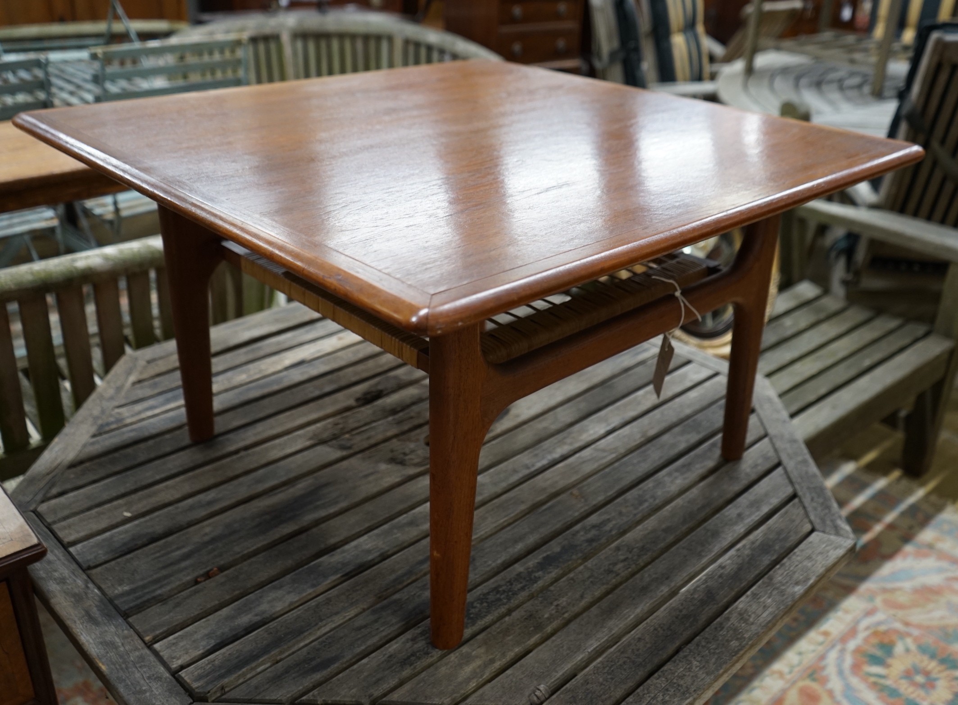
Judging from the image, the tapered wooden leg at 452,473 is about forty-three centimetres long.
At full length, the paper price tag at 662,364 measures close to nine centimetres.
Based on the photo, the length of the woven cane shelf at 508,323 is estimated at seventy-four centimetres.
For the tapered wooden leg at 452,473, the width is six centimetres.
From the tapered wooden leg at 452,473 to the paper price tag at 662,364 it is forty-four centimetres.
